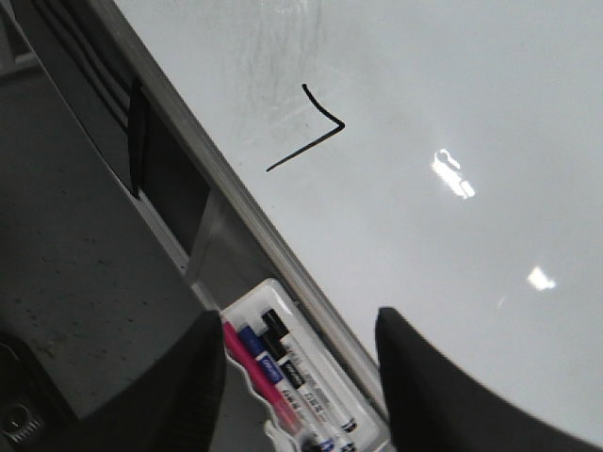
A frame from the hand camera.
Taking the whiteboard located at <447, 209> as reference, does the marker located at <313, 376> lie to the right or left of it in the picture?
Left.
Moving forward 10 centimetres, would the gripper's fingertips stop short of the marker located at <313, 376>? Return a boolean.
True
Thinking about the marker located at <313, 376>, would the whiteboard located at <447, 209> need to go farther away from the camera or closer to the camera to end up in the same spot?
Farther.
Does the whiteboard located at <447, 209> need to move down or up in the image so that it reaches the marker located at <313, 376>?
Down.
